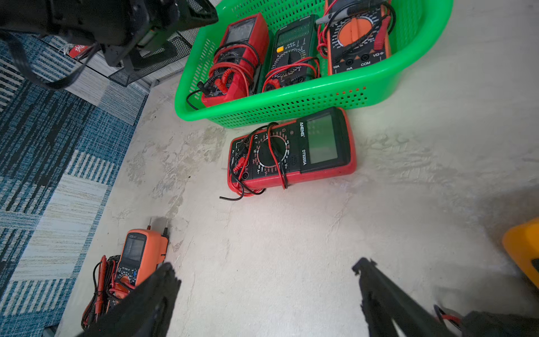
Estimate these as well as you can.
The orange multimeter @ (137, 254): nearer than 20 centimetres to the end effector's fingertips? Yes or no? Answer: no
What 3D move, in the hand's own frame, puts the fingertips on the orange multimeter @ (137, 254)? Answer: 23.3 centimetres left; 19.4 centimetres down; 17.5 centimetres forward
